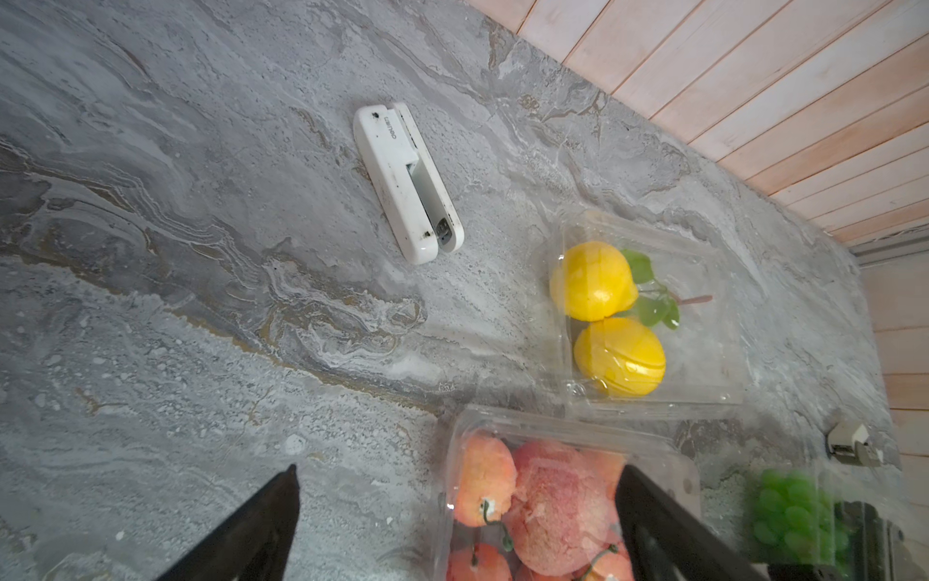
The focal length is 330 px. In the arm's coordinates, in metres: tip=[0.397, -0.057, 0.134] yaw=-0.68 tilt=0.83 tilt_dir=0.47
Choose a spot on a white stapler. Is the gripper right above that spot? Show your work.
White stapler: pixel (411, 190)
Spot straight below the gripper: (377, 436)
Offset right in the image ≈ 0.007 m
Offset up in the image ≈ 0.144 m
Image right, in the arm's axes = (cos(yaw), sin(yaw)) = (cos(-0.68), sin(-0.68)) = (0.778, -0.629)
Image up, in the arm's axes = (-sin(yaw), cos(yaw)) = (0.629, 0.778)
Move = offset right · image right + offset up · image up = 0.007 · (0.778, -0.629) + 0.144 · (0.629, 0.778) = (0.096, 0.108) m
Goal = tip + move = (0.397, -0.057) + (0.096, 0.108) = (0.493, 0.051) m
Distance to move = √(0.096² + 0.108²) = 0.144 m
Lined up (within 0.02 m)? 0.144 ≥ 0.02, so no
